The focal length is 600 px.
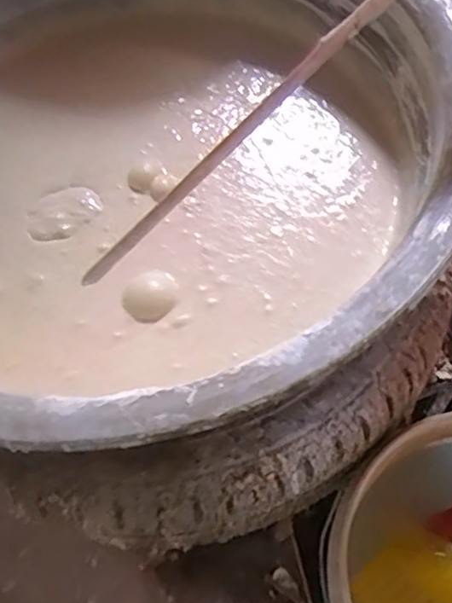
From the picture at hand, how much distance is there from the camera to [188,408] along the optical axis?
1.125ft

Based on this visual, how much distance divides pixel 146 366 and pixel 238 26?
0.426m

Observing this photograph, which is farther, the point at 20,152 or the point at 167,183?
the point at 20,152

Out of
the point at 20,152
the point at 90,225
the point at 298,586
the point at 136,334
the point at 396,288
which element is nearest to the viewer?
the point at 396,288

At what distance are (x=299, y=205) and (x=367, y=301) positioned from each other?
193 mm

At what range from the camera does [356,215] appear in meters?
0.516

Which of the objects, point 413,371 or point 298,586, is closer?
point 413,371

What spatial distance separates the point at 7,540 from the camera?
106.9 centimetres

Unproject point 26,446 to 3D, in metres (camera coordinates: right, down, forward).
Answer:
(-0.113, 0.081, 0.343)

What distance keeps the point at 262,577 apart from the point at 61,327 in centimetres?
69.9

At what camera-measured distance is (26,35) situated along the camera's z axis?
0.664 m

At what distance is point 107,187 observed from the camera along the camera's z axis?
56.5cm

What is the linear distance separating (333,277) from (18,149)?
0.358m

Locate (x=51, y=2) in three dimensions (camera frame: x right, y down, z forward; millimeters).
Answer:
(-202, -345, 664)

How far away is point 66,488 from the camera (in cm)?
47.9

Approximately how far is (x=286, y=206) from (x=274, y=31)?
255mm

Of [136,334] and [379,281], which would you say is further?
[136,334]

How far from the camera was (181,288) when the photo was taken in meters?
0.510

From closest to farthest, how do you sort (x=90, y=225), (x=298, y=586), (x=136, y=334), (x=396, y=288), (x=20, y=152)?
(x=396, y=288) < (x=136, y=334) < (x=90, y=225) < (x=20, y=152) < (x=298, y=586)

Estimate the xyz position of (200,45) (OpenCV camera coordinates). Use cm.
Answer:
(-3.1, -30.7, 69.8)

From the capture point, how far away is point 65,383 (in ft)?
1.551

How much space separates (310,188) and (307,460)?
0.233 meters

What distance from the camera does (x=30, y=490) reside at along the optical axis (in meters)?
0.487
